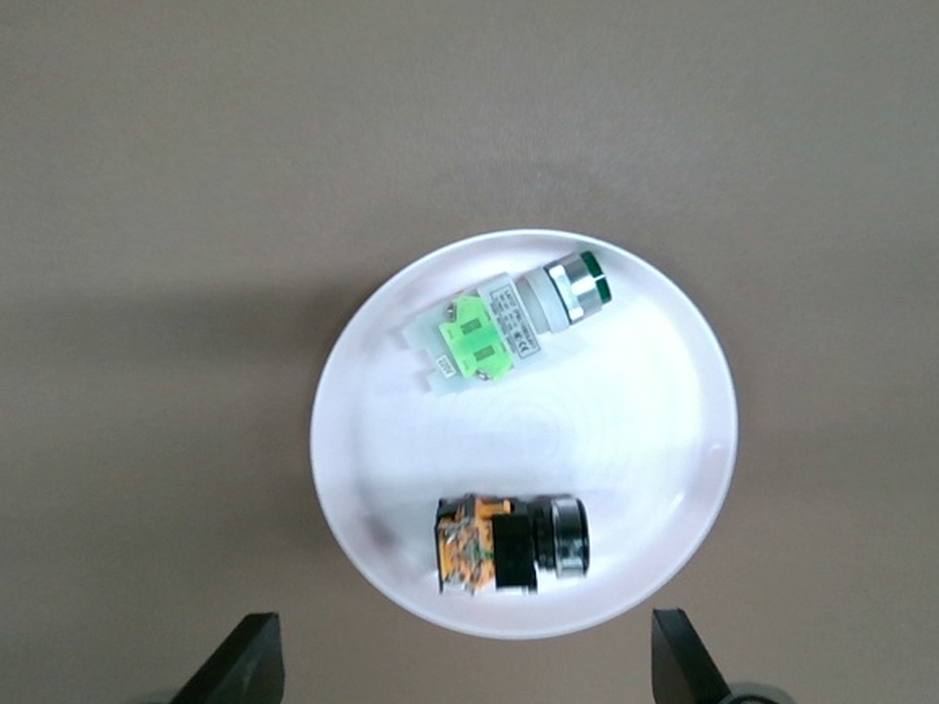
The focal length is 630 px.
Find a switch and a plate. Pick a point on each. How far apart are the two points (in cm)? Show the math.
Switch: pixel (510, 545), depth ≈ 26.9 cm
Plate: pixel (642, 439), depth ≈ 29.3 cm
Difference across the image ≈ 7.5 cm
Depth difference = 29.3 - 26.9 = 2.4 cm
Total distance = sqrt(difference across the image^2 + depth difference^2) = sqrt(7.5^2 + 2.4^2) = 7.9 cm
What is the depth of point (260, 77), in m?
0.245
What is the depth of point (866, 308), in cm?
28.8
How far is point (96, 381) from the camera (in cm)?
26.9
